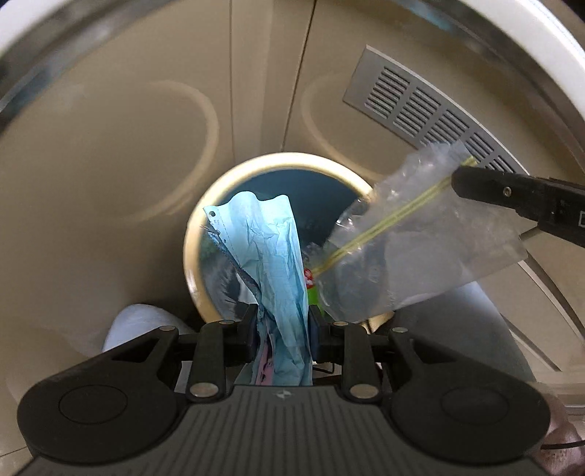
- How far are the surface at x=214, y=387 and the surface at x=151, y=90 from each other?
a. 33.9 cm b. 22.4 cm c. 14.8 cm d. 51.3 cm
- b.
- Tell me how far it is between the surface at x=297, y=59 and the surface at x=394, y=72.
a. 57.1 cm b. 26.9 cm c. 12.7 cm
- c.
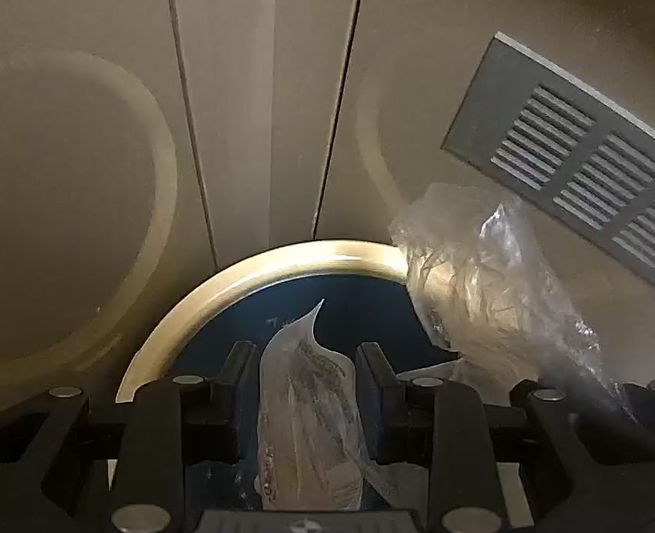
- How far are the surface at x=105, y=449 and the surface at x=25, y=0 from each other?
a. 13.6 cm b. 8.3 cm c. 5.1 cm
- a.
- Tell me how far it is between the surface at x=296, y=296 and the surface at x=588, y=10.
a. 51.4 cm b. 27.6 cm
- b.
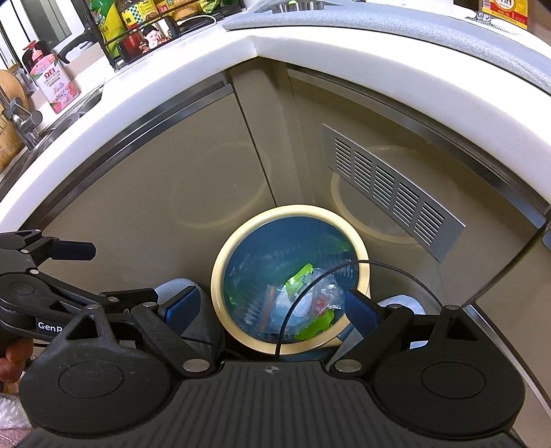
- How far are the surface at x=243, y=189 and the surface at x=240, y=311 from each other?
a. 51.5 cm b. 25.5 cm c. 12.7 cm d. 103.9 cm
- b.
- Tell me how far it is between the surface at x=247, y=181 and the surface at x=364, y=76.
a. 68.6 cm b. 33.8 cm
- b.
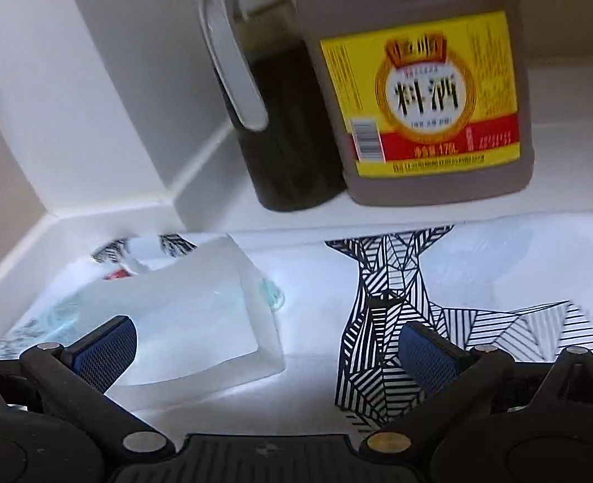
- How far are the surface at x=322, y=212 and the surface at x=117, y=64 from each other?
a. 19.1 cm b. 33.3 cm
- a.
- Tell me how far it is between the surface at x=280, y=305 and the surface at x=456, y=389.
a. 31.4 cm b. 16.1 cm
- b.
